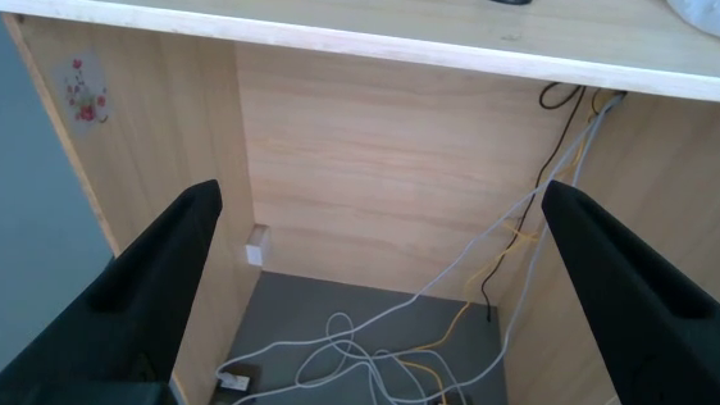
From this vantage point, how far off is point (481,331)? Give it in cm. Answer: About 128.6 cm.
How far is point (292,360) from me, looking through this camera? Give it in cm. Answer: Estimated at 119.7 cm.
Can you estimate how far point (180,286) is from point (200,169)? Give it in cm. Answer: Approximately 77.0 cm.
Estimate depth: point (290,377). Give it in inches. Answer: Depth: 45.9 in.
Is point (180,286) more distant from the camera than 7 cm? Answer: yes
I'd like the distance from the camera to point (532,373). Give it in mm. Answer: 1046 mm, roughly.
